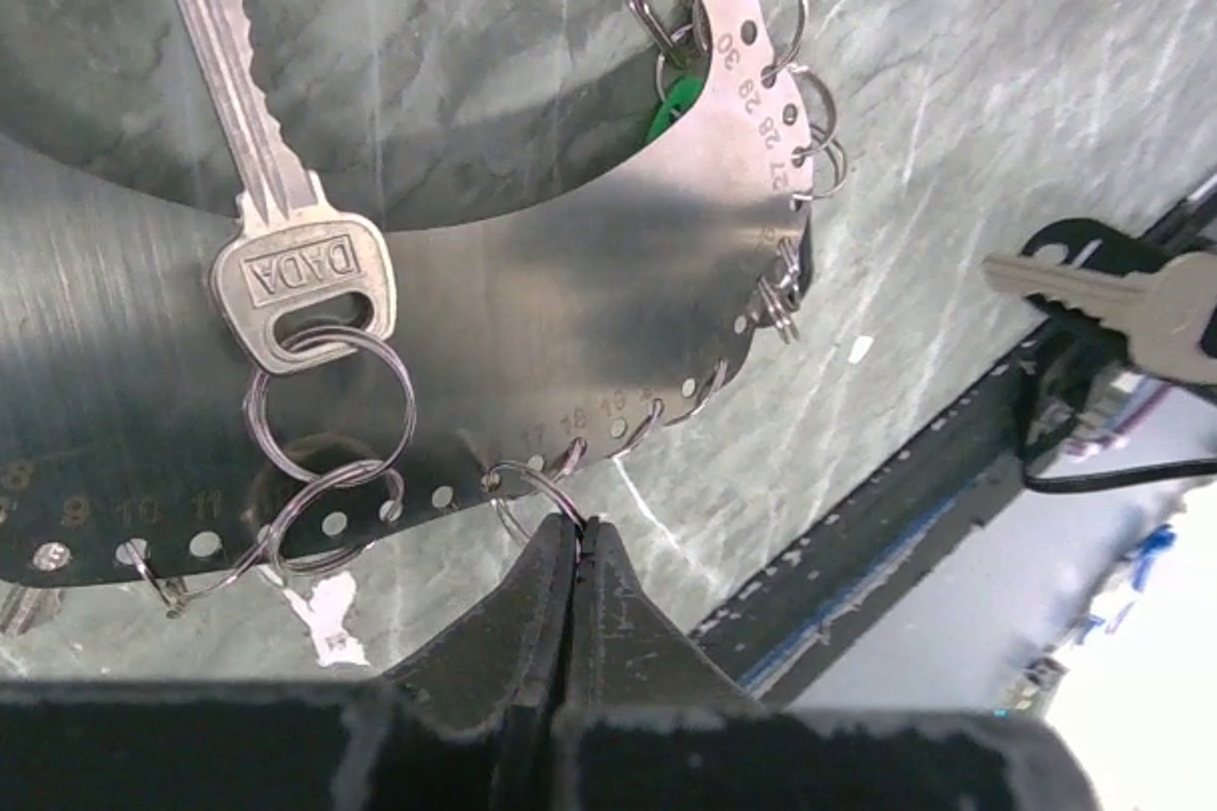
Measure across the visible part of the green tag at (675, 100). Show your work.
True size: about 1.4 cm
Endpoints: (649, 127), (698, 78)
Size in pixels = sqrt((698 - 649)^2 + (127 - 78)^2) = 69 px
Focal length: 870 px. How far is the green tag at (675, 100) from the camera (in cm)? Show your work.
Depth = focal length * true size / size in pixels = 870 * 1.4 / 69 = 17.7 cm
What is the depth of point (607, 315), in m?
0.163
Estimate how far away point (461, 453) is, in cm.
15.9
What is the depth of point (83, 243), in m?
0.112
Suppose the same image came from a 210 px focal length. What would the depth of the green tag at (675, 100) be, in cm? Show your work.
Depth = focal length * true size / size in pixels = 210 * 1.4 / 69 = 4.3 cm
